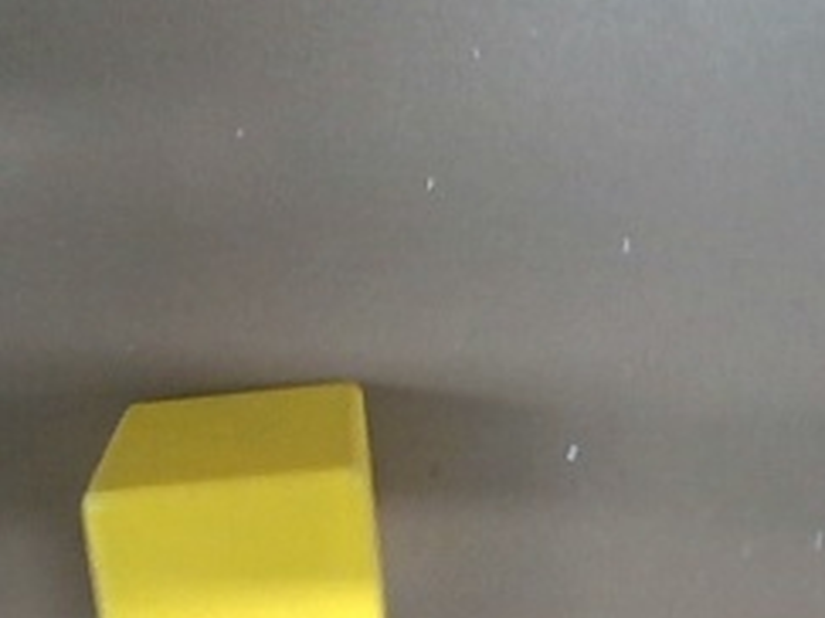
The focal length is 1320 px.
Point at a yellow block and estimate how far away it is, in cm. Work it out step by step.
Position in the image: (232, 548)
Endpoints: (93, 576), (373, 549)
Span in the image = √((373 - 93)² + (576 - 549)²) = 281 px
Physical span ≈ 4.9 cm
Distance from the camera = focal length · physical span / span in the image = 1320 · 4.9 / 281 = 23.0 cm
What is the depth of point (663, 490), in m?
0.282
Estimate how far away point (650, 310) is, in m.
0.274
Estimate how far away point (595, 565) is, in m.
0.285
